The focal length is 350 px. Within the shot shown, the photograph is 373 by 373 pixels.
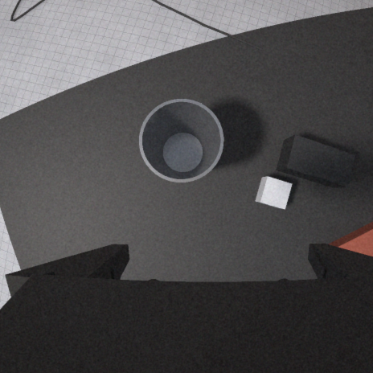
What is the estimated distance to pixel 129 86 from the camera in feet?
1.423

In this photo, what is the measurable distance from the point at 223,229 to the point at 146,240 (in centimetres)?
9.8

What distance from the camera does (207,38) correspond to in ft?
1.426

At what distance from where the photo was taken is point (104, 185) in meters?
0.433

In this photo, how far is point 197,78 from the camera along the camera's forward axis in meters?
0.434

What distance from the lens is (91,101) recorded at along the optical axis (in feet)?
1.424

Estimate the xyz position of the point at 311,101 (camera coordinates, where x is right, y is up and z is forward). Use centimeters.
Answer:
(16.6, 11.4, 43.3)

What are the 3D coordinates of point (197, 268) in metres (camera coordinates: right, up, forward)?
(0.013, -0.105, 0.432)

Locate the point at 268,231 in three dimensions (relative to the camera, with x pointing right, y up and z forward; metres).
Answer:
(0.105, -0.057, 0.432)

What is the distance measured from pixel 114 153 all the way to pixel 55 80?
0.135 meters

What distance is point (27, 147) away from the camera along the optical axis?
0.434 m

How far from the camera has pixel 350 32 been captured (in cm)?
43.4

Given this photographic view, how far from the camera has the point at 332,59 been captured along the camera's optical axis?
433 millimetres

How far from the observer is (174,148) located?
1.408 ft
